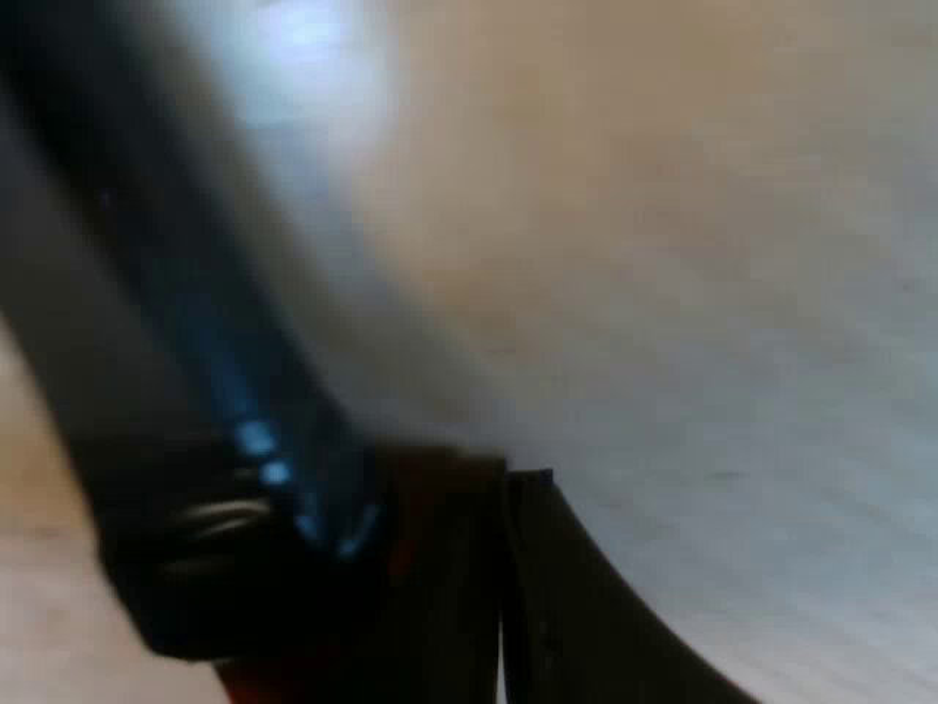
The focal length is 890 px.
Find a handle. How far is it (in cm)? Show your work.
Position in the image: (176, 367)
Edge pixels: (28, 369), (253, 274)
Size in pixels = √((253 - 28)² + (369 - 274)²) = 244 px
Physical size ≈ 2.5 cm
Distance from the camera = focal length × physical size / size in pixels = 890 × 2.5 / 244 = 9.1 cm
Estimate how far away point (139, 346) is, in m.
0.09
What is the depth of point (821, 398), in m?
0.12
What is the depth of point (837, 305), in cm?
10.9
